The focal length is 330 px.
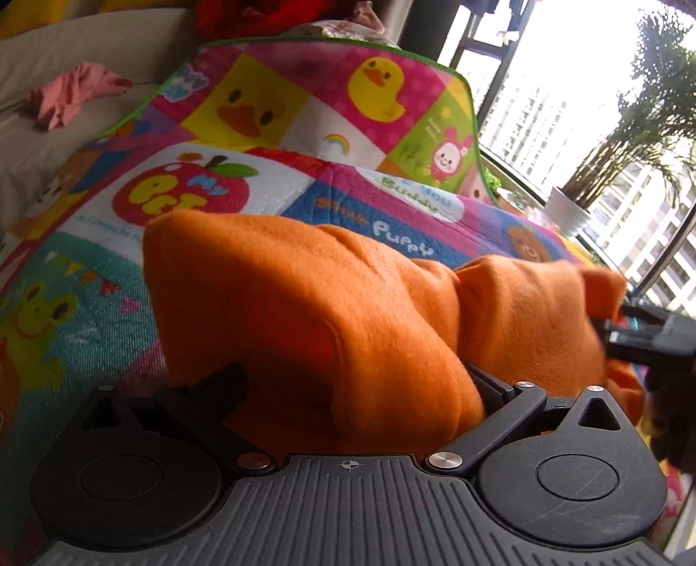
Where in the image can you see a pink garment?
(74, 96)

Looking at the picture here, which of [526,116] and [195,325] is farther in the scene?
[526,116]

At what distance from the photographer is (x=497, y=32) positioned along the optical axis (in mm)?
1969

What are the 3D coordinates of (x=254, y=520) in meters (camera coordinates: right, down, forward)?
(-0.016, 0.040, 0.044)

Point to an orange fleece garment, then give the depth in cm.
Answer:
(305, 305), 9.4 cm

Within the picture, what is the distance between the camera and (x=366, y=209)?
318mm

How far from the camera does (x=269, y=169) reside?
0.311 metres

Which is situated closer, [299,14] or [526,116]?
[299,14]

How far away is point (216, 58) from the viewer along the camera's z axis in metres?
0.491

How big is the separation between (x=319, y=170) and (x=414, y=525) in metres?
0.338

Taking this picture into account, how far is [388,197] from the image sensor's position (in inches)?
13.49

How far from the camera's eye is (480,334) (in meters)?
0.131

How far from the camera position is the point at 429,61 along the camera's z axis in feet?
1.620

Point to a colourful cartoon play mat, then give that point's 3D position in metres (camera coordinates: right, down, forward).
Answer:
(305, 109), at (-0.075, -0.316, 0.512)

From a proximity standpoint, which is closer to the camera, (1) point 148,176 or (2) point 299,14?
(1) point 148,176

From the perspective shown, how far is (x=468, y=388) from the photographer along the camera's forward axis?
0.321 feet

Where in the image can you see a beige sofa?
(87,52)

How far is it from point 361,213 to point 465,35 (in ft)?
10.996

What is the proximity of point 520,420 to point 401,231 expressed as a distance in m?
0.255

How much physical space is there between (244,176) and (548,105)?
103.77 inches

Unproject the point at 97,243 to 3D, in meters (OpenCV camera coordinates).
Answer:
(-0.184, -0.033, 0.186)
